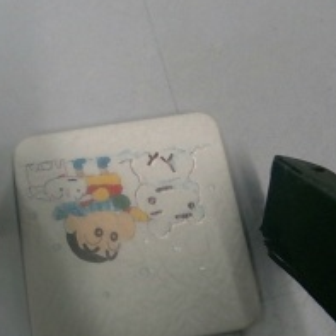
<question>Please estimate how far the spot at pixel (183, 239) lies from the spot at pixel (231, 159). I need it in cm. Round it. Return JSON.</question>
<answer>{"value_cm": 3}</answer>
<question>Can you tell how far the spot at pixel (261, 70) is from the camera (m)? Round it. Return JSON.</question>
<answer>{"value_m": 0.12}</answer>
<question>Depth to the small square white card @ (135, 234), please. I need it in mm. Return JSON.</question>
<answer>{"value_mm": 97}</answer>
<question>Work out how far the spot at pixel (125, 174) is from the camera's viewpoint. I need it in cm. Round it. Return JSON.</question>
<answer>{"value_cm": 10}</answer>
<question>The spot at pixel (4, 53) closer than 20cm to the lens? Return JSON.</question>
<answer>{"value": true}</answer>
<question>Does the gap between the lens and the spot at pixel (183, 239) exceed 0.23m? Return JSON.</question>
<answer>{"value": false}</answer>
